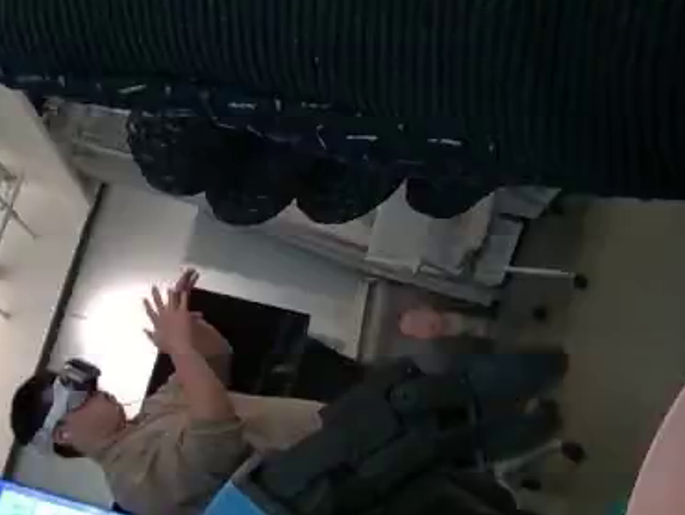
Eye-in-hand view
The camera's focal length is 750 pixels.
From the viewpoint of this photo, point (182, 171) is 4.1 inches away.
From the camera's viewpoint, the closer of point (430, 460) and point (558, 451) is point (430, 460).
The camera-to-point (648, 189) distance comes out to 3.0 inches.
